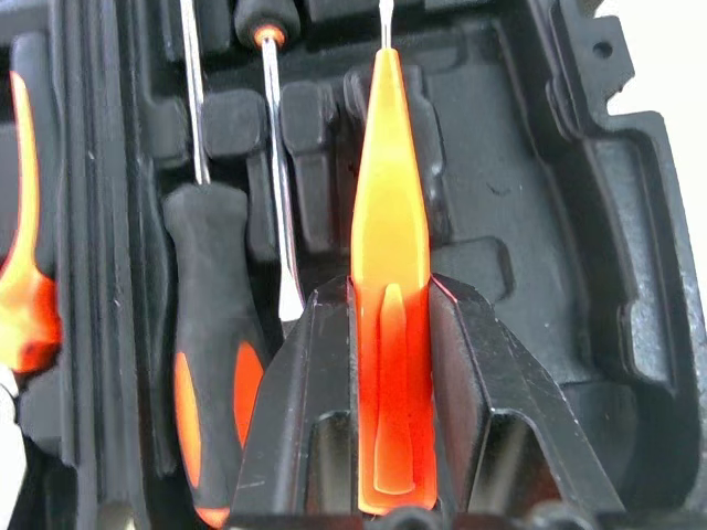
Determine the distance from the point at 12,136 to the slim orange screwdriver @ 390,276. The straight-line distance between the point at 12,136 and the slim orange screwdriver @ 390,276 is 130 millimetres.
whats closer to the camera the point at 193,343 or the point at 658,24 Looking at the point at 193,343 and the point at 658,24, the camera sits closer to the point at 193,343.
Quick sanity check: the slim orange screwdriver @ 390,276 more than 200 millimetres out from the camera? True or false? False.
How far back from the lens is the point at 341,32? Along the camera's viewing axis, the point at 341,32 is 138 millimetres out.
Please compare the point at 12,136 and the point at 411,287 and say which is nearer to the camera. Out of the point at 12,136 and the point at 411,287, closest to the camera is the point at 411,287.
Please estimate how far the point at 201,52 lies from the point at 411,287. From the point at 201,52 to the point at 411,287 it is 106 millimetres.
What's the distance from my viewpoint to the point at 201,52? Relative to the camera, the point at 201,52 sits at a depth of 137 millimetres.
how far between the point at 341,32 and the point at 193,343 The estimated distance from the point at 193,343 to the point at 341,32 is 105 millimetres.
